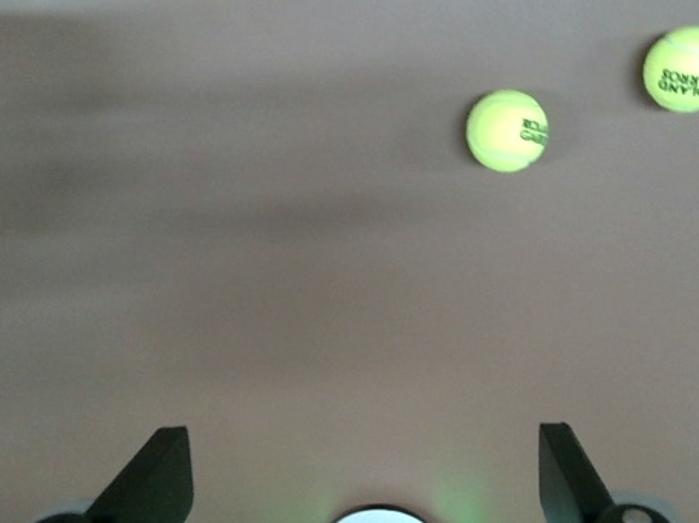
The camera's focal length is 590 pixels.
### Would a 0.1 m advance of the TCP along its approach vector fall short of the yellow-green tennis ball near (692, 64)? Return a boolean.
True

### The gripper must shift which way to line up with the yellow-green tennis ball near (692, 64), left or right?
Right

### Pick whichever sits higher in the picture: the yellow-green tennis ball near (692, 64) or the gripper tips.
The yellow-green tennis ball near (692, 64)

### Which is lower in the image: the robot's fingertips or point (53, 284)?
The robot's fingertips

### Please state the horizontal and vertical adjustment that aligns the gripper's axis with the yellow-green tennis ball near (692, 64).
0.240 m to the right, 0.146 m up

